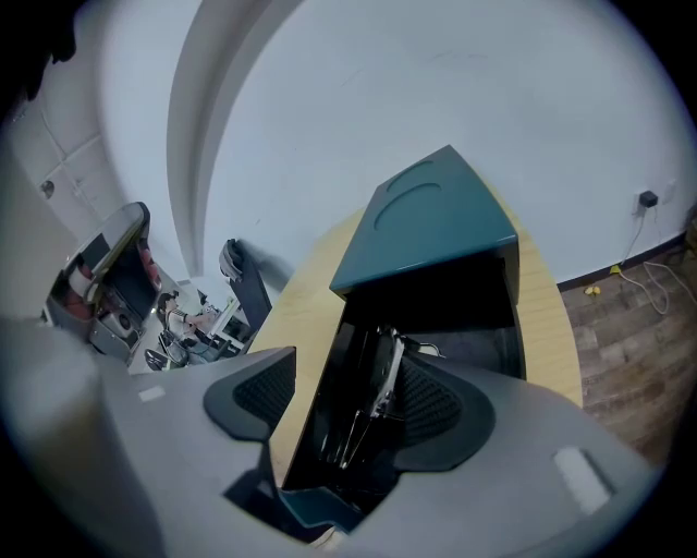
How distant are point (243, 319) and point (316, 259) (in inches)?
103.14

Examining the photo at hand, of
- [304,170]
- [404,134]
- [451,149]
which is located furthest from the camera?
[304,170]

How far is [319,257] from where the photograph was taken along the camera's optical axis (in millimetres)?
513

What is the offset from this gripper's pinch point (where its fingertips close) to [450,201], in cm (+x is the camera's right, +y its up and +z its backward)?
(9.1, 11.3, -0.9)

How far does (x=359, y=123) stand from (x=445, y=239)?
1.497 feet

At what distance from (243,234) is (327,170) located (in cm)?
71.7

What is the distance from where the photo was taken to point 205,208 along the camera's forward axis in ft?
2.713

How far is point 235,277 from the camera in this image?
930 mm

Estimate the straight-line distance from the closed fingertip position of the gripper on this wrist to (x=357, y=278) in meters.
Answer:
0.060

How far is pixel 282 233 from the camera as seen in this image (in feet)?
2.562

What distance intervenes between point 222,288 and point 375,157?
6.560ft

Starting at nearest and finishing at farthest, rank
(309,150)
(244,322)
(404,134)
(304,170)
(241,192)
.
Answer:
(404,134)
(309,150)
(304,170)
(241,192)
(244,322)

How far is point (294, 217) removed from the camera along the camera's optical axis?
0.675 metres

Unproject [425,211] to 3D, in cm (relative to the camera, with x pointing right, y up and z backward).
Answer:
(6.8, 5.5, -13.1)

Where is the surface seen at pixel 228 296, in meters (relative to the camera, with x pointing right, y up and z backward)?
(-1.360, -0.257, -1.619)

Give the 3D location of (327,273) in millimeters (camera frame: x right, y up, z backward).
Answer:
(-49, 3, -390)

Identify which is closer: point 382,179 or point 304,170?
point 382,179

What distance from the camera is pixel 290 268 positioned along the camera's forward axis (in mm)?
1003

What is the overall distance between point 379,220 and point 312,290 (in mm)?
260

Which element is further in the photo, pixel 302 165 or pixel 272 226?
pixel 272 226

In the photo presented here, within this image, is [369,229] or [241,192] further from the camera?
[241,192]

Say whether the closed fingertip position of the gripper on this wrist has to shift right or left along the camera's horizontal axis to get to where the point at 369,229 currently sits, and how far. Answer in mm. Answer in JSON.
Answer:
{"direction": "right", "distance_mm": 32}

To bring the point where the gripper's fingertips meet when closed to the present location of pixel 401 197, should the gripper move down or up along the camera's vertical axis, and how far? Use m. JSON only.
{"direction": "up", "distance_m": 0.147}

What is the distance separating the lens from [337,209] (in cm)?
58.4

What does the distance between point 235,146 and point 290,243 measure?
20.04 inches

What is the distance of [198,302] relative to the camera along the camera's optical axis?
6.474 ft

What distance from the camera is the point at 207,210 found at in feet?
2.755
